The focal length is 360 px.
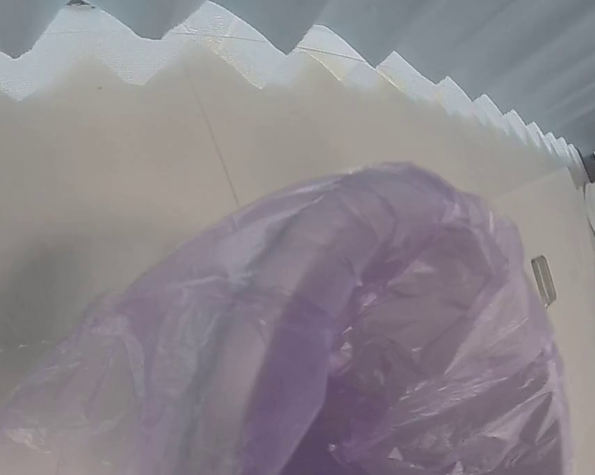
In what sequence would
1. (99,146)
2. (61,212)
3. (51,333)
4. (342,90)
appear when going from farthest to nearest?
1. (342,90)
2. (99,146)
3. (61,212)
4. (51,333)

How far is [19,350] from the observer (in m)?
0.224

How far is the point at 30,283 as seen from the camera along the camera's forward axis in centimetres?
25.1

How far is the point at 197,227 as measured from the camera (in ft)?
1.221

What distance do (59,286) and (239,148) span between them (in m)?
0.273

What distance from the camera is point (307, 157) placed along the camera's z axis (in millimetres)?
512

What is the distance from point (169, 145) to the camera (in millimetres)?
391

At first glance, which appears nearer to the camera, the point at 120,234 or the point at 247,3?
the point at 120,234

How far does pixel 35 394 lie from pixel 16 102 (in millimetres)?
310

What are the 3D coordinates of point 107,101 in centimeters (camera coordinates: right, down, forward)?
(-20.3, -16.6, 36.9)

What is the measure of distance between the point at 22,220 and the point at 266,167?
29.1cm

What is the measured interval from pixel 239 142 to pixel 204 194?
9.8cm

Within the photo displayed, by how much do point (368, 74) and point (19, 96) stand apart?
609 mm

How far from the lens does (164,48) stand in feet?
1.478

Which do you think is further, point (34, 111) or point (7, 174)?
point (34, 111)

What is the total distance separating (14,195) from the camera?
27.0cm

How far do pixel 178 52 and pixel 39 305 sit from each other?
0.384 meters

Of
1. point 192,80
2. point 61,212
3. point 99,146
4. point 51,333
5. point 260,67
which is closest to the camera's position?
point 51,333

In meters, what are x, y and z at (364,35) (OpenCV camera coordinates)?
(0.132, -0.347, 0.622)

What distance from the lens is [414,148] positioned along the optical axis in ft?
2.293

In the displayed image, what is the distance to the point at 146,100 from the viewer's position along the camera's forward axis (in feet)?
1.311

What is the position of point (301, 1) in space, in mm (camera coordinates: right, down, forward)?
(25, -317, 468)

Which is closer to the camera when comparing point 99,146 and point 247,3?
point 99,146
